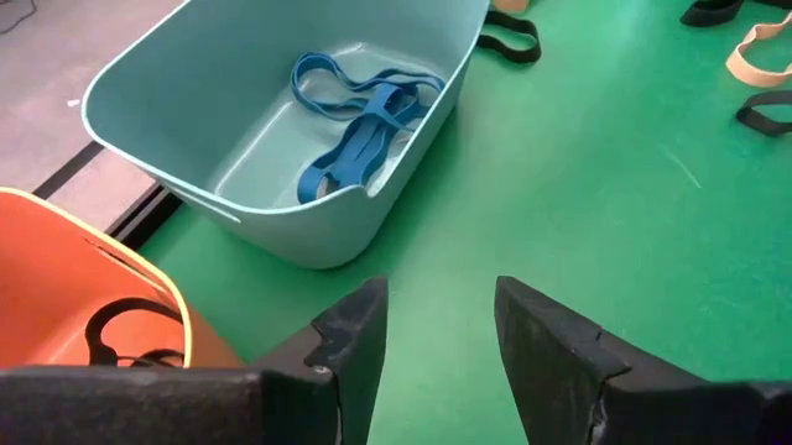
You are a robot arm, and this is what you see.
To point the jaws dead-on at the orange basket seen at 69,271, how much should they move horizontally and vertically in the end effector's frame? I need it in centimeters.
Left 22.2 cm and down 5.9 cm.
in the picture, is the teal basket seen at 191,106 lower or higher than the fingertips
Higher.
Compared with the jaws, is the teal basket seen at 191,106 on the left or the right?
Left.
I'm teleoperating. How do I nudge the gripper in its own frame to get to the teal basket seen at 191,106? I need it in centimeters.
Left 16.9 cm, up 3.7 cm and forward 21.8 cm.
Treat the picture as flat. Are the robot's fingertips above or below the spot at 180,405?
Above.
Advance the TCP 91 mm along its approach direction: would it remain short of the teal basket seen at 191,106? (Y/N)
Y.
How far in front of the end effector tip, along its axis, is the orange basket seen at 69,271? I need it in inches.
5.2 in.
